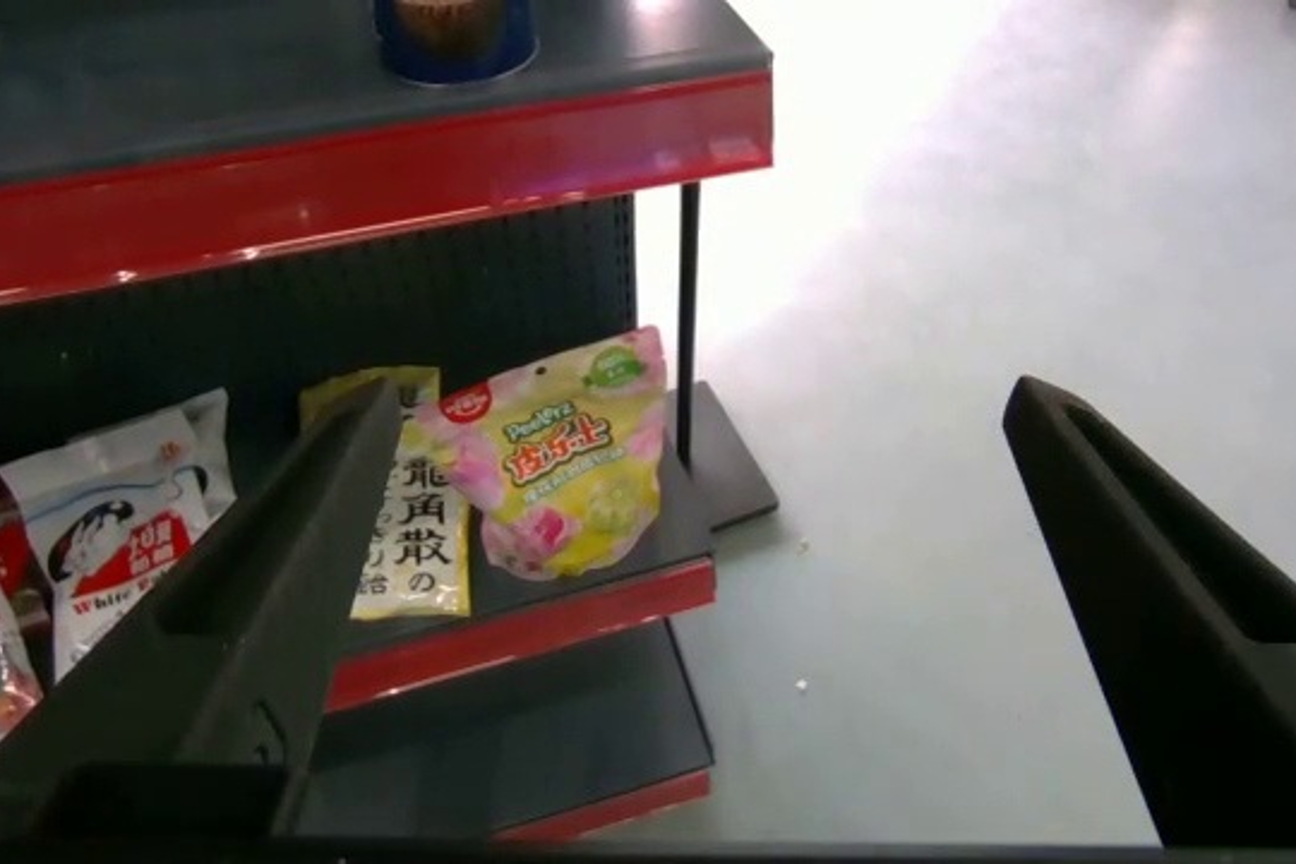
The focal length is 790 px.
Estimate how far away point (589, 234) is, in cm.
74.8
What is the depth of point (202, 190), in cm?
29.1
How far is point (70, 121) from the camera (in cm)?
30.2
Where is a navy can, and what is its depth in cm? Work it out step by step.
Position in the image: (452, 39)
Edges: (380, 42), (536, 42)
Span in the image = 536 − 380 = 156 px
Actual span ≈ 6.1 cm
Distance from the camera = focal length × actual span / span in the image = 790 × 6.1 / 156 = 30.9 cm
